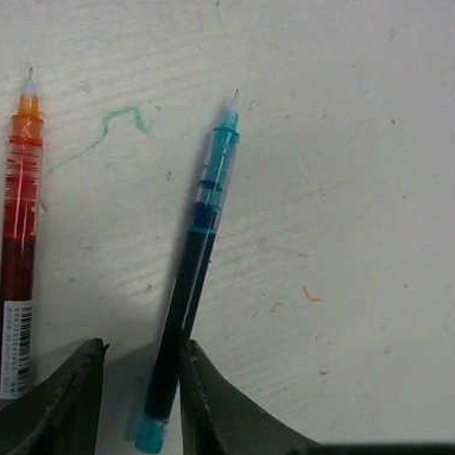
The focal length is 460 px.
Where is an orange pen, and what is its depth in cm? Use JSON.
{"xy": [20, 222], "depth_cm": 13.1}
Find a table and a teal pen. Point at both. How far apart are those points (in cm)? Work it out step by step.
Table: pixel (403, 222), depth ~ 18.7 cm
Teal pen: pixel (195, 246), depth ~ 15.1 cm
Gap across the image ~ 8.7 cm
Depth gap = 18.7 - 15.1 = 3.6 cm
Straight-line distance = sqrt(gap across the image**2 + depth gap**2) = sqrt(8.7**2 + 3.6**2) = 9.4 cm
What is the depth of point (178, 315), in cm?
15.2
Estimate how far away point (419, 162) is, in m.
0.185
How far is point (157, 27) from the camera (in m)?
0.143
